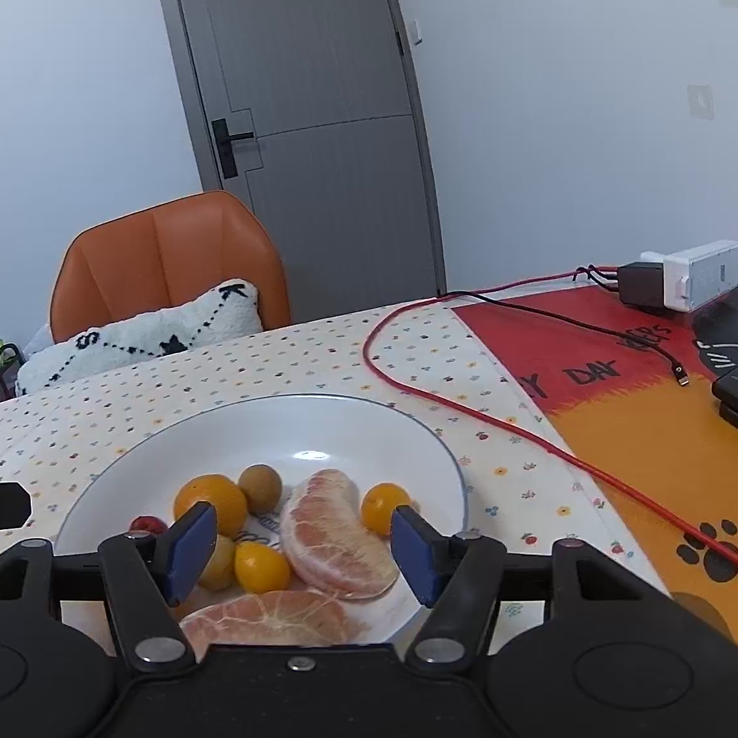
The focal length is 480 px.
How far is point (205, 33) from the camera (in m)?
1.387
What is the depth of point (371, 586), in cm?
19.2
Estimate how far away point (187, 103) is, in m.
1.521
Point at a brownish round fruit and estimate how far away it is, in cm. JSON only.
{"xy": [261, 487], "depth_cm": 25.7}
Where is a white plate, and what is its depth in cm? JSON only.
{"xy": [308, 431], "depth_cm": 29.7}
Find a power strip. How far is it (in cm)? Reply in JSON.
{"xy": [697, 275], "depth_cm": 33.1}
